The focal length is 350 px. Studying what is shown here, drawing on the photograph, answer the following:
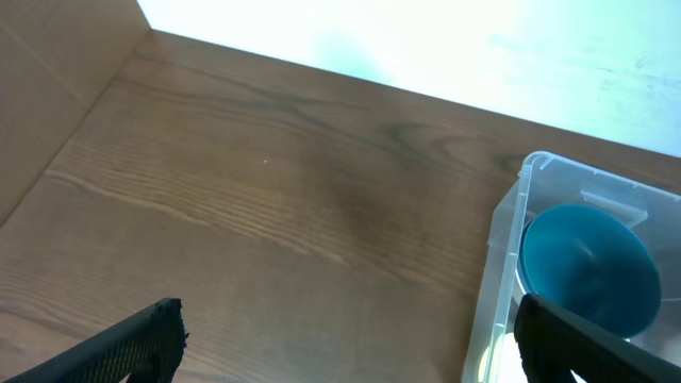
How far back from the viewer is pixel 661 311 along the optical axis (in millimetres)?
468

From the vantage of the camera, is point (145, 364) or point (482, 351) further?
point (482, 351)

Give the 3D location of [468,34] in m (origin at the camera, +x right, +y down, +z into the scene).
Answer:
(0.193, -0.241, 0.525)

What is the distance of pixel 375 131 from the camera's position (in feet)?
2.016

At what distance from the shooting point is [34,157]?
0.532 metres

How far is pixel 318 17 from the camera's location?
0.570 meters

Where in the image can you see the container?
(500, 265)

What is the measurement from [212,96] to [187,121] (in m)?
0.067

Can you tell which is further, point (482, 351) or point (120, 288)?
point (120, 288)

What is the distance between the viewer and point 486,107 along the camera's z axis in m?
0.644

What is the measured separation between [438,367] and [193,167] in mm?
475

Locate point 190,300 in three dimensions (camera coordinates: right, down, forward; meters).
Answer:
(-0.210, 0.151, 0.477)

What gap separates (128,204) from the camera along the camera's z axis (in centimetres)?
53.2

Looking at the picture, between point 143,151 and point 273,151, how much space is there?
0.217 metres

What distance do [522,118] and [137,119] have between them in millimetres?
698

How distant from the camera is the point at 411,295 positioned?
49.6 cm

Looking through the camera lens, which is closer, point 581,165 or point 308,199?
point 581,165

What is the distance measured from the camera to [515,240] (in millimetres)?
397
